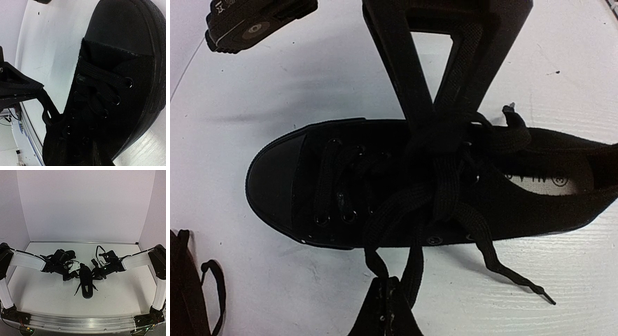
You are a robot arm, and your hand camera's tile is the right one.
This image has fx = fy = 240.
what is distance between point (282, 204) and point (254, 14)
Use millimetres. Just the number.
106
Please compute the straight-line distance between point (473, 305) and point (467, 65). Use millimetres. Just the number.
144
What's the distance between point (183, 167) and point (512, 314)? Use millimetres. Just the number.
383
Of point (254, 14) and point (183, 167), which has the smaller depth?
point (254, 14)
ok so point (258, 275) and point (512, 314), which one is further away from the camera in this shot
point (258, 275)
Is point (282, 204) less than 70 mm away from where the picture was taken? (yes/no)
no
Do you think point (473, 305) or point (467, 65) is closer to the camera?
point (467, 65)
